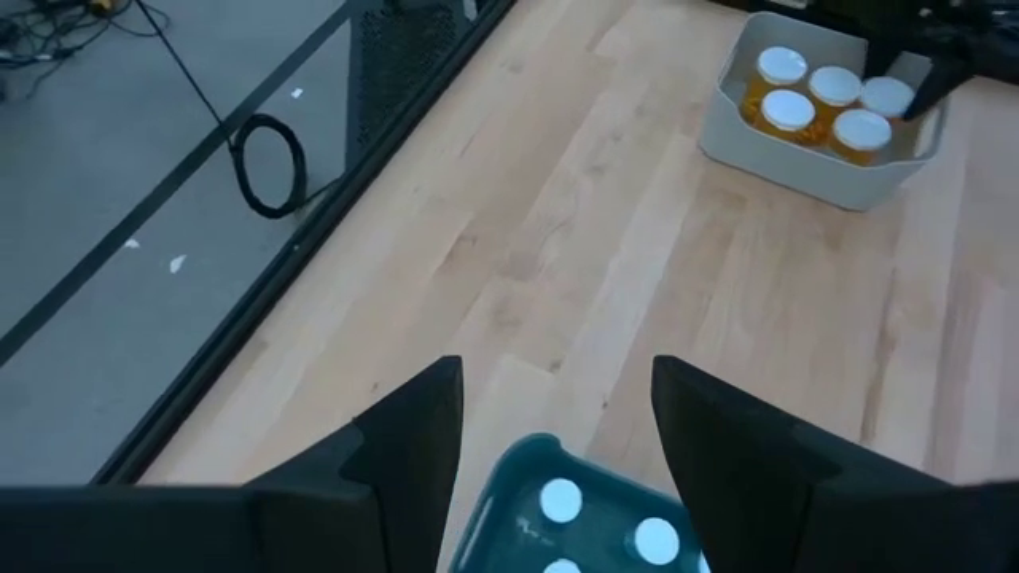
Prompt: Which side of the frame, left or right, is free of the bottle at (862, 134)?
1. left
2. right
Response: 1

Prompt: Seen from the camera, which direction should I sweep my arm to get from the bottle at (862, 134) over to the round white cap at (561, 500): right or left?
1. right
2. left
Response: 2

